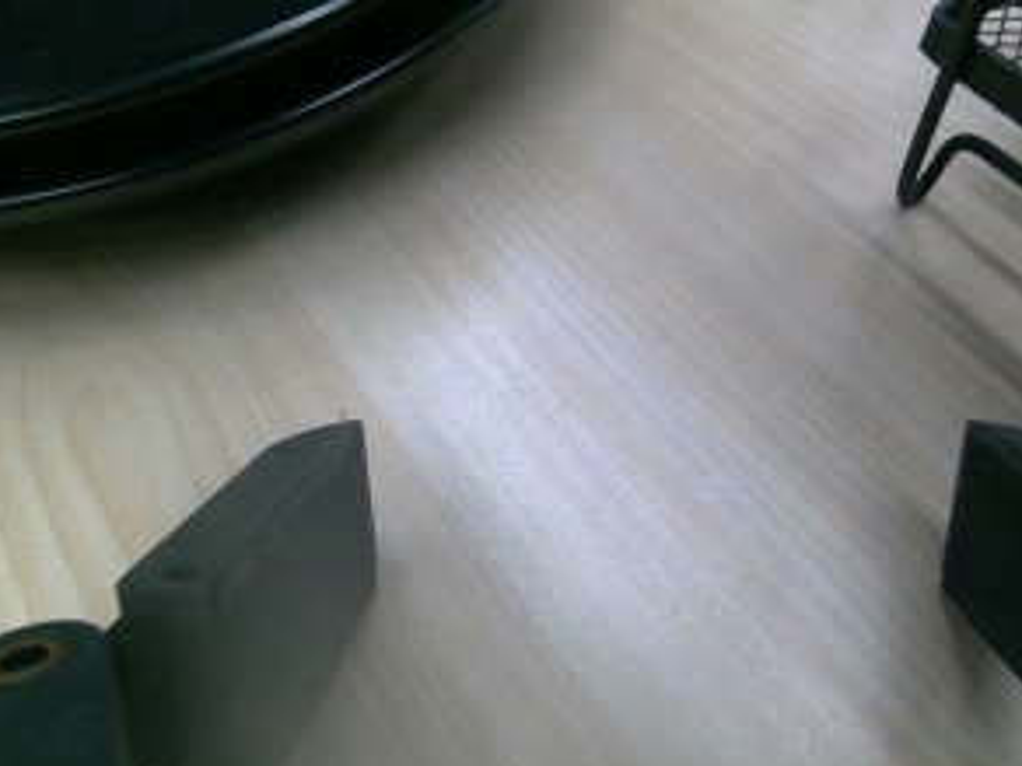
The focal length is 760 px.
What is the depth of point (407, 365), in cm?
12.0
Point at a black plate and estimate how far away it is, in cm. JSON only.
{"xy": [36, 162], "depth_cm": 10.0}
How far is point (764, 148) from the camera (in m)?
0.143
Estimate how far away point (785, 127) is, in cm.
14.6
